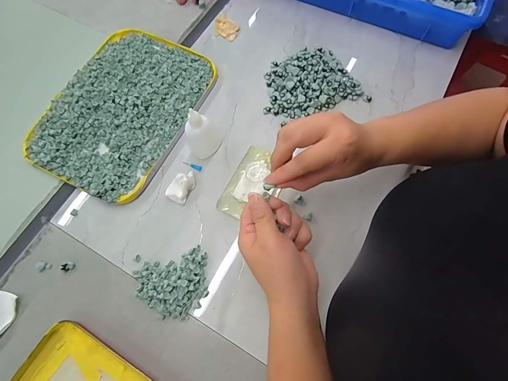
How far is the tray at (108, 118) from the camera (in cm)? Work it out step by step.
Edges: (167, 41), (72, 184)
Physical size: about 25.8 cm
Apparent size = sqrt((167 - 72)^2 + (184 - 41)^2) = 172 px
Focal length: about 280 px
Distance from the camera = focal length * physical size / apparent size = 280 * 25.8 / 172 = 42.0 cm
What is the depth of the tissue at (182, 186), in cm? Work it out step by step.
Edges: (191, 171), (172, 201)
Physical size: about 4.8 cm
Apparent size = sqrt((191 - 172)^2 + (201 - 171)^2) = 36 px
Distance from the camera = focal length * physical size / apparent size = 280 * 4.8 / 36 = 37.3 cm
